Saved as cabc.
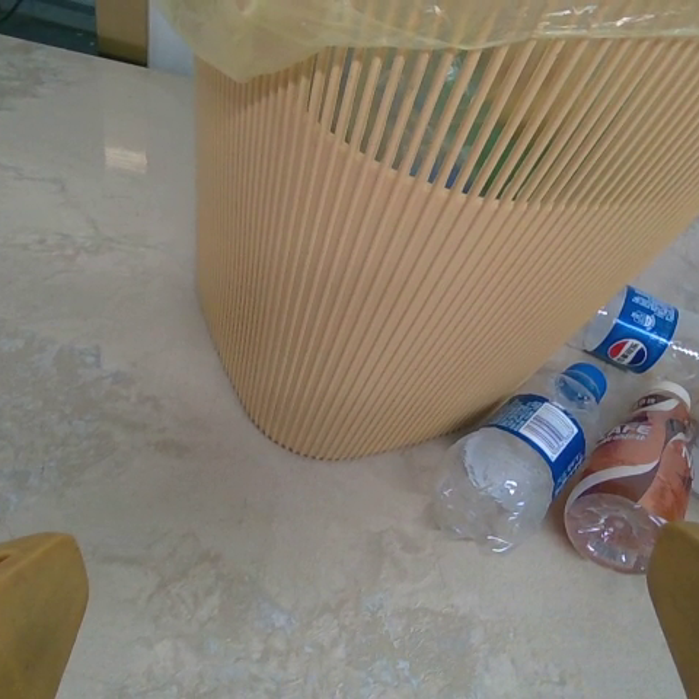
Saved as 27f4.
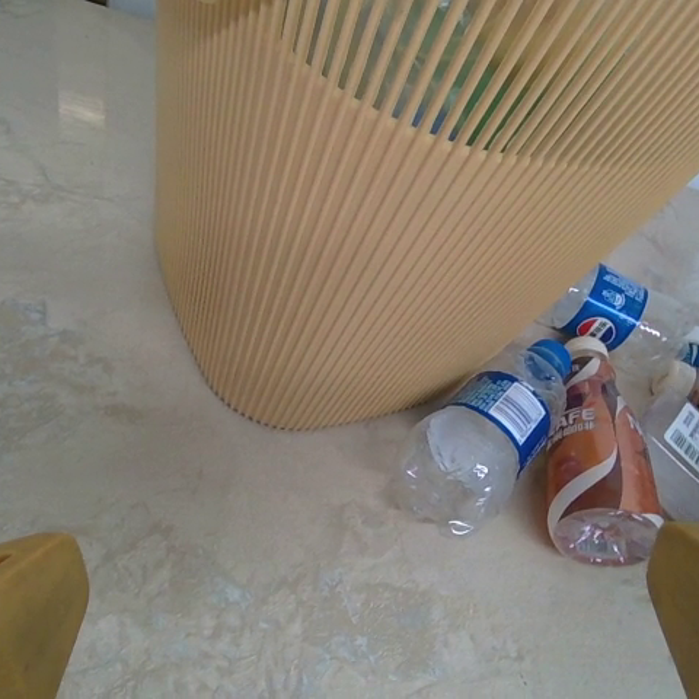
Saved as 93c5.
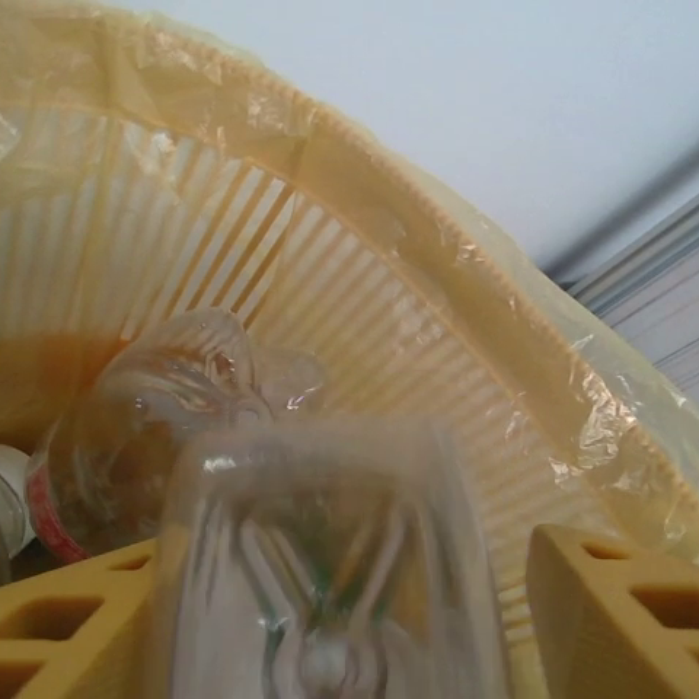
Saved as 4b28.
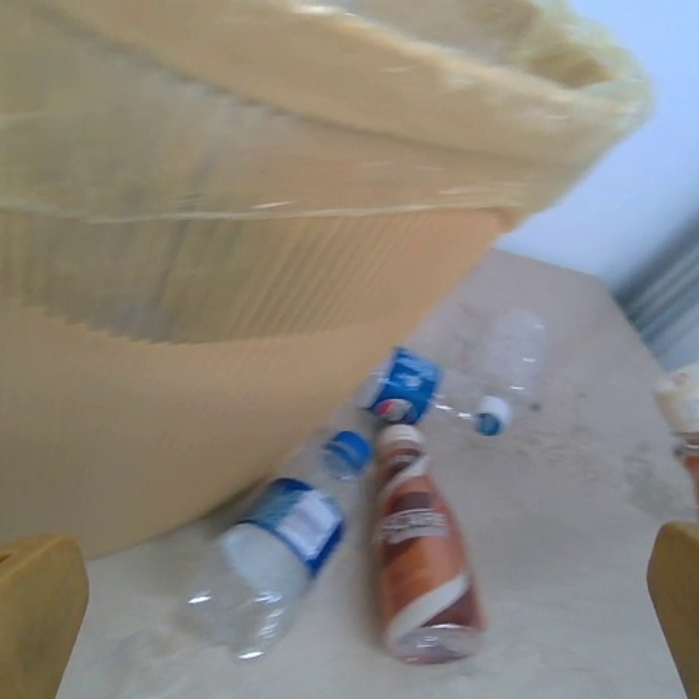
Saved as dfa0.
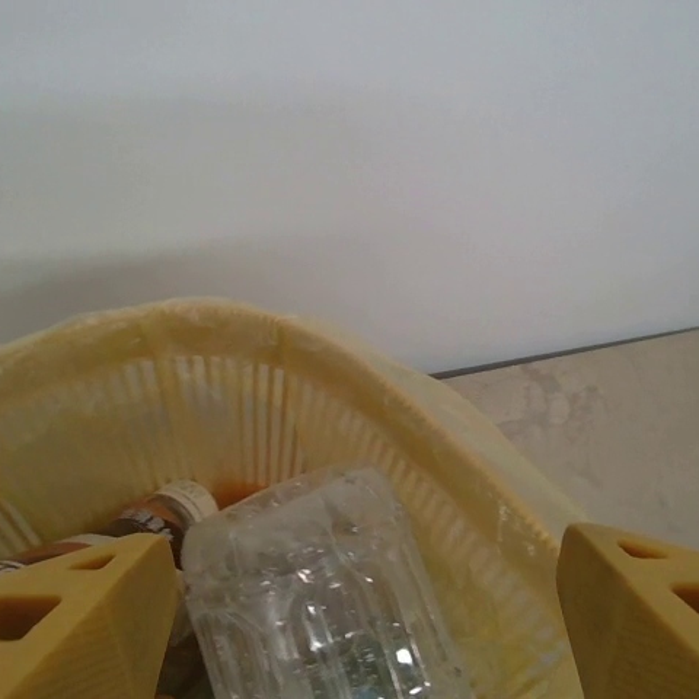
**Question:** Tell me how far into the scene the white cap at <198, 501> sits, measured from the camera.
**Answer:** The camera depth at the white cap at <198, 501> is 24.4 centimeters.

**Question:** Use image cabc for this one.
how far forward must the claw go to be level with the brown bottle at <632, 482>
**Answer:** The remaining forward travel before the fingers are even with the brown bottle at <632, 482> is 17.3 centimeters.

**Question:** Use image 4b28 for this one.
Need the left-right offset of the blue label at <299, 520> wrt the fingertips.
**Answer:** Relative to the jaws, the side-to-side position of the blue label at <299, 520> is 3.4 centimeters to the left.

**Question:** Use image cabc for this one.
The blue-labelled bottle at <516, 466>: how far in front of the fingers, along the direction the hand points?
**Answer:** The approach-axis offset between the TCP and the blue-labelled bottle at <516, 466> is 17.2 centimeters.

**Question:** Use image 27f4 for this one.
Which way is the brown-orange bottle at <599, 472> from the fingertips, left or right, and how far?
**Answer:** To line the gripper up with the brown-orange bottle at <599, 472>, it needs to move 12.7 centimeters to the right.

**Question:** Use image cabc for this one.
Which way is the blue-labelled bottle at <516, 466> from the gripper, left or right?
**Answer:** To grasp the blue-labelled bottle at <516, 466>, the jaws have to slide right.

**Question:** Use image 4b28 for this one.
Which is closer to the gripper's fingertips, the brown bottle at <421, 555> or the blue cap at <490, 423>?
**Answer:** For the brown bottle at <421, 555> versus the blue cap at <490, 423>, the item nearer the tool tip is the brown bottle.

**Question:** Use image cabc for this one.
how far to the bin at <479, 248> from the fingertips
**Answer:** The gap between the jaw tips and the bin at <479, 248> is about 12.8 centimeters.

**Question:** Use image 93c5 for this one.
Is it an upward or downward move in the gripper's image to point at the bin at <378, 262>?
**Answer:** Going by the hand-eye camera, the hand must shift toward the bin at <378, 262> up.

